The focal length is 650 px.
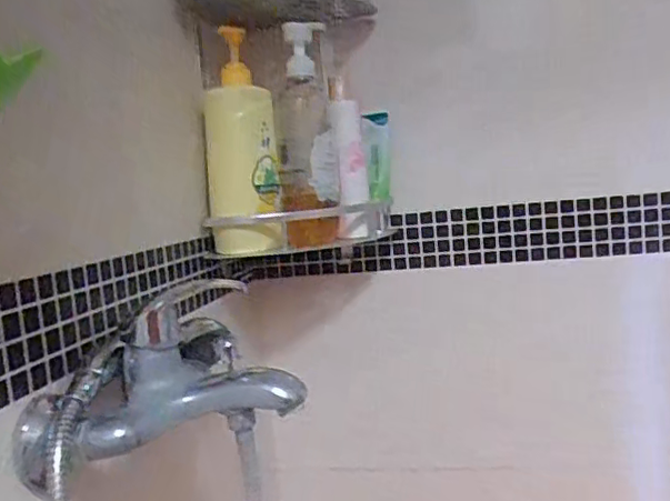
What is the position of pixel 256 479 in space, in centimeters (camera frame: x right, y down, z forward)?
(-11.8, 34.2, 97.6)

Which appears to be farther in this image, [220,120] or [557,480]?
[557,480]

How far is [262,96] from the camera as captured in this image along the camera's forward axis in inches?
30.10

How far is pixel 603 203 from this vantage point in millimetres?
895

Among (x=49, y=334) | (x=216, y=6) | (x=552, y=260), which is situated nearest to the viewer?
(x=49, y=334)

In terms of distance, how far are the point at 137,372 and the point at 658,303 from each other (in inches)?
27.33

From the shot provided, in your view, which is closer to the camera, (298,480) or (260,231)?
(260,231)

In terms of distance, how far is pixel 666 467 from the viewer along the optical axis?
914mm

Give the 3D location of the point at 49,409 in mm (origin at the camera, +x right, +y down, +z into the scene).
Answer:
(-209, 116, 478)

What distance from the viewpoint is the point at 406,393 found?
3.196 feet

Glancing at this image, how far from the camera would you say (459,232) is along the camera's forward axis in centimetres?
91.2

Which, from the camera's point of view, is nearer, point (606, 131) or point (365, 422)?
point (365, 422)

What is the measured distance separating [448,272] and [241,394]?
501mm

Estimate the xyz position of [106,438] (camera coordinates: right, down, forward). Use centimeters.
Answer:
(-16.2, 13.3, 46.2)

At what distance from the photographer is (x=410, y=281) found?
0.95 meters

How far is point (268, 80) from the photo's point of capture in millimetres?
791

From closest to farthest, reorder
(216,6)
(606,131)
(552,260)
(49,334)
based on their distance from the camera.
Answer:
(49,334), (216,6), (552,260), (606,131)

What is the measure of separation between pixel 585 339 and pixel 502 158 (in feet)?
1.72

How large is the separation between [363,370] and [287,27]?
498mm

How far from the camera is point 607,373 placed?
2.996 ft

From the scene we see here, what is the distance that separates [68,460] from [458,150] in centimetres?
97.8

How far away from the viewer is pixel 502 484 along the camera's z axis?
37.81 inches

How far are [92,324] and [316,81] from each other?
416 millimetres
